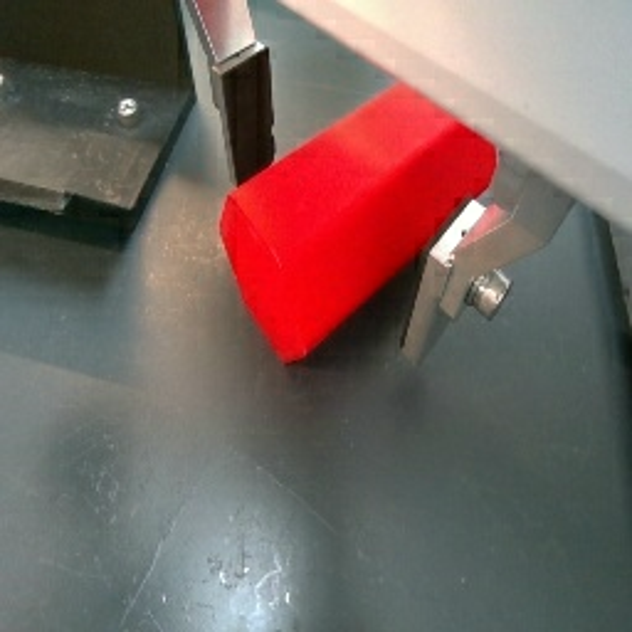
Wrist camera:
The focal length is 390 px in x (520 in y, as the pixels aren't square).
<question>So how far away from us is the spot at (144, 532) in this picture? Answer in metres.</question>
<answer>0.118 m</answer>
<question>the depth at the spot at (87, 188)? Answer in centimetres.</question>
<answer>17.2 cm</answer>
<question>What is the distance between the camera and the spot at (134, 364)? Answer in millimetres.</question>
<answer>143 mm</answer>
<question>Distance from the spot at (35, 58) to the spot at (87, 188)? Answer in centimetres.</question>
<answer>9.1 cm</answer>
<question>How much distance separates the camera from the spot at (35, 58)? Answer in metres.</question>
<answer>0.211 m</answer>
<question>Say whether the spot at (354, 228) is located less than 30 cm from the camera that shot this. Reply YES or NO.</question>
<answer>YES</answer>
